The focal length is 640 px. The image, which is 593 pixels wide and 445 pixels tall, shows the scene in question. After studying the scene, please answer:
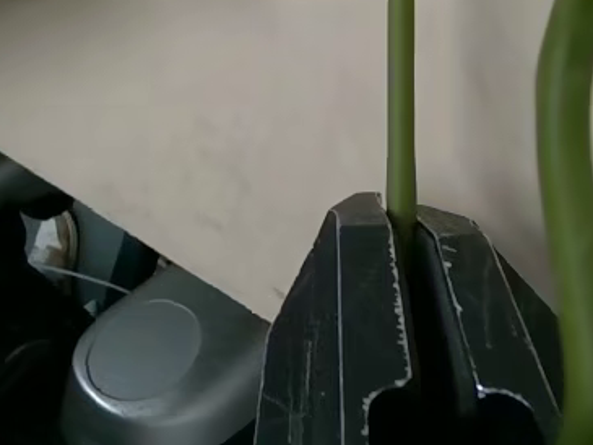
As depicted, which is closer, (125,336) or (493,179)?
(493,179)

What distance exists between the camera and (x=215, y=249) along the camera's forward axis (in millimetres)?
141

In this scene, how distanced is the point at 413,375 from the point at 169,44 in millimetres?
109

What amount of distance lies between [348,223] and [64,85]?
11.3cm

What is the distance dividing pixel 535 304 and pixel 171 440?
263mm

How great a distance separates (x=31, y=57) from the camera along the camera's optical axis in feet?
0.561

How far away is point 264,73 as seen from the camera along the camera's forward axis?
0.434 feet

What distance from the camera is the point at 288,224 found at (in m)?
0.130

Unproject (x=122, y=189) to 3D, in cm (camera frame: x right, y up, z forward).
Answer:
(-4.1, 0.8, 15.6)

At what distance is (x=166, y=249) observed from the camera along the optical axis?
14.9cm

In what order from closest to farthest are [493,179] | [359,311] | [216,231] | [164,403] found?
1. [359,311]
2. [493,179]
3. [216,231]
4. [164,403]

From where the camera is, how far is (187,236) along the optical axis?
0.145 m

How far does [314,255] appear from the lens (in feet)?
0.246

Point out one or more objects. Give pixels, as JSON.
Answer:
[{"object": "wire hanger", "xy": [402, 4]}]

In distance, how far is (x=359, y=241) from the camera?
7.5 cm

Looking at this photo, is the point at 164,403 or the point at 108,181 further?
the point at 164,403

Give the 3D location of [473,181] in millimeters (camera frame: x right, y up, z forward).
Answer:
(31, 7, 109)

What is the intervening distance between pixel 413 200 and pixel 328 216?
0.015 metres
